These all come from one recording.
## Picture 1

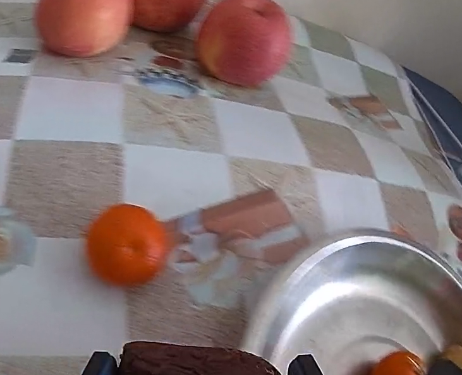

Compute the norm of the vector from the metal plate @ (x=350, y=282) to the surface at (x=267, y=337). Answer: 8.7 centimetres or so.
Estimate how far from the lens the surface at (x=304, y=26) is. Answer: Close to 42.1 centimetres.
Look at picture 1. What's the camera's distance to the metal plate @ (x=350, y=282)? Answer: 23.3 centimetres, roughly.
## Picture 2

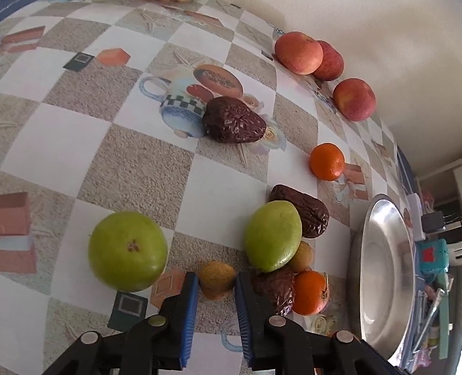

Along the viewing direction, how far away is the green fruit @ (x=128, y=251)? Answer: The camera is 7.5 centimetres from the green fruit @ (x=128, y=251).
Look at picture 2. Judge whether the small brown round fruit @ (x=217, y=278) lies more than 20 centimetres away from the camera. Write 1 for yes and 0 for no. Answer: 0
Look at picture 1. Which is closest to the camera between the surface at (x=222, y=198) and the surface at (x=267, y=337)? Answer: That's the surface at (x=267, y=337).
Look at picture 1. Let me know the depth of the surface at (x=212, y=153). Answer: Around 24.9 centimetres.
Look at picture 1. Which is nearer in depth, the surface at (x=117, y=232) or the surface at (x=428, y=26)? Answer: The surface at (x=117, y=232) is in front.
